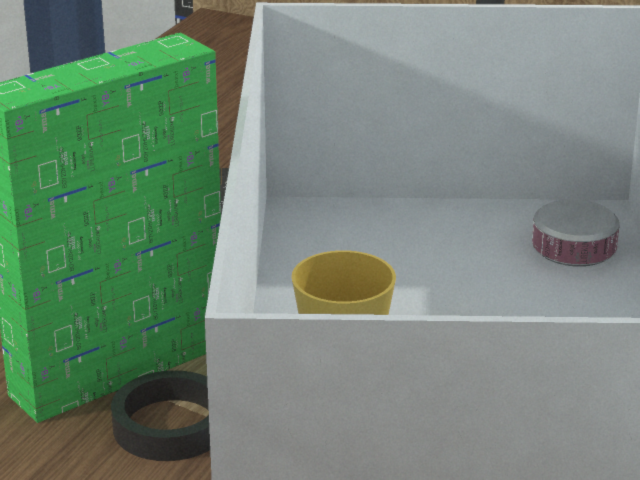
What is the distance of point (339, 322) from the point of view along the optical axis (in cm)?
109.7

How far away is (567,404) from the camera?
1.13m

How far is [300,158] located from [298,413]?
0.60m

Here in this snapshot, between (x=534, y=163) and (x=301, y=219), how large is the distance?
0.830 feet

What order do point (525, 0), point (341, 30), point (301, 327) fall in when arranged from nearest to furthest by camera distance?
point (301, 327), point (341, 30), point (525, 0)

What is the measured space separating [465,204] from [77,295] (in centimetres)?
51.8

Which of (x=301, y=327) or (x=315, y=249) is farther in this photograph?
(x=315, y=249)

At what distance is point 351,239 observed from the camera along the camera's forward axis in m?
1.64

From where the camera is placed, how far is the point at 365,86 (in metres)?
1.66

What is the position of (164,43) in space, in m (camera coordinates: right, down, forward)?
(-0.130, -0.164, 1.341)

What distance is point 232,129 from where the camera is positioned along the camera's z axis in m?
1.88

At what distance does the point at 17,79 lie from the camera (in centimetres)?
127.6

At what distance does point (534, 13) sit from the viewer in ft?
5.29

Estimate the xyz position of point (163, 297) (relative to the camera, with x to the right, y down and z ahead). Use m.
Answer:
(-0.136, 0.050, 1.398)

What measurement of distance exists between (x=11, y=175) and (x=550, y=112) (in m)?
0.64

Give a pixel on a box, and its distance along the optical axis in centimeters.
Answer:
[106, 220], 132.6 centimeters

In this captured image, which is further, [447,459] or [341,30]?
[341,30]

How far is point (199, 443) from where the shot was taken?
132.1 centimetres
